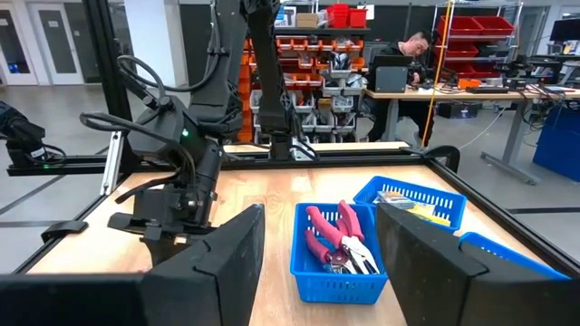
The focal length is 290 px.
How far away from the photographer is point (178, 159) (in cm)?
34.5

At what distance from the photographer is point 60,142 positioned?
3.034 meters

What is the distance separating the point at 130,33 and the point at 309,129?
3309 mm

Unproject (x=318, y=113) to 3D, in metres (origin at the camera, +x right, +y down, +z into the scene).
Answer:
(0.243, -0.508, 2.929)

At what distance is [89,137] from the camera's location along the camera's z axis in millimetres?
3174

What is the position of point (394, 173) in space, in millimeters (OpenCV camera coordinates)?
(244, 22, 708)

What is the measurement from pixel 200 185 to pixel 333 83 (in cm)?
257.1

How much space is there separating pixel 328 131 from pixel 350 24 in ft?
3.320

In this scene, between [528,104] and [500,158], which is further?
[500,158]

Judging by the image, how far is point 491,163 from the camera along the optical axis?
3231 mm

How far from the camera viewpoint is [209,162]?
38.2cm

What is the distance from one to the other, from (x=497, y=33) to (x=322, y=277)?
190.85 inches

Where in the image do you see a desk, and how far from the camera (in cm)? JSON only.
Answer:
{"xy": [419, 94], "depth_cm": 257.6}

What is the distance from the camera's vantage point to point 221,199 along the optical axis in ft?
1.937

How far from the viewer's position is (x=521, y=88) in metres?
2.822

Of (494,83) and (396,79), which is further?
(494,83)

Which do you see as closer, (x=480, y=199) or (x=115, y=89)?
(x=480, y=199)

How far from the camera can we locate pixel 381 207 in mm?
102
